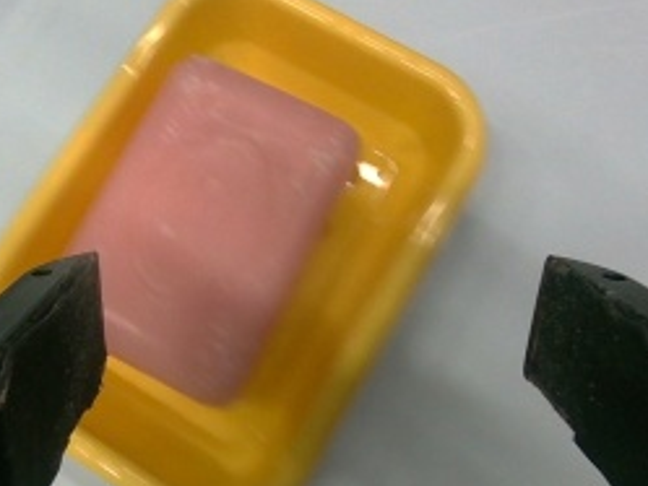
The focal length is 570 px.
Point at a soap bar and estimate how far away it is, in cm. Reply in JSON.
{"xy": [212, 284], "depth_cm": 13.1}
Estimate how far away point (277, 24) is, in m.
0.155
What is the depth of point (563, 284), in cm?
9.0
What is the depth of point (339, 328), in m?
0.150
